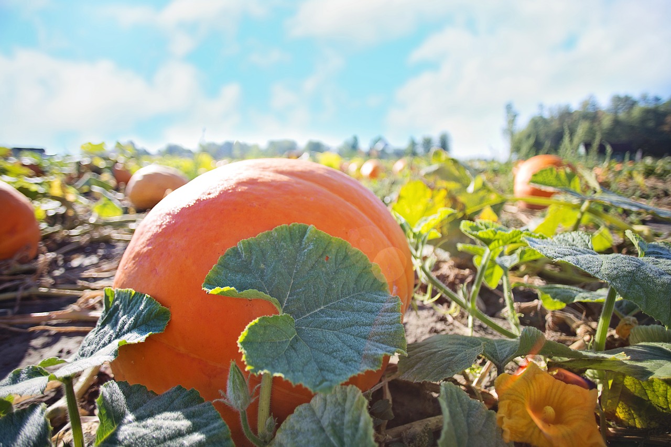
**Question:** Tell me how far it is between the large orange pumpkin seen at <206, 239> and the spot at pixel <306, 255>.
**Answer:** My estimate is 13.4 cm.

**Question:** Say whether the tan pumpkin seen at <153, 184> is located less than 300 cm from the camera that shot this. (Y/N)
**Answer:** Y.

**Question:** Could you estimate how far the pale green stalk seen at <464, 304> is from the camera?
**Answer:** About 70.1 cm.

**Question:** closer to camera: the green pumpkin leaf seen at <312, 306> or the large orange pumpkin seen at <206, 239>?
**Answer:** Looks like the green pumpkin leaf.

**Question:** Give the 3D distance separating the tan pumpkin seen at <153, 184> and the spot at pixel <306, 237>.
**Answer:** Looks like 177.3 cm.

